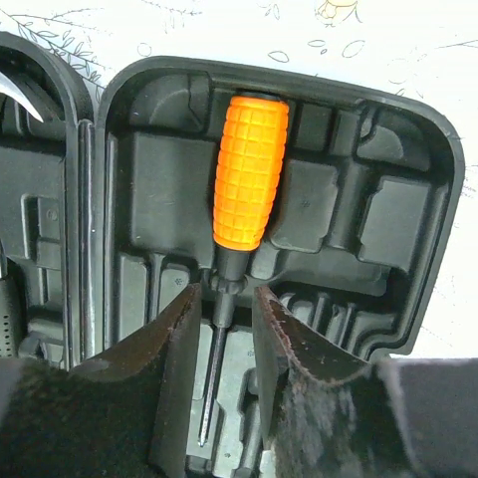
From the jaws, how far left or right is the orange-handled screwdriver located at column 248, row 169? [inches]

0.3in right, more or less.

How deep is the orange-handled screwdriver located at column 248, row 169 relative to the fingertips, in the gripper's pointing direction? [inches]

1.5in from the fingertips.

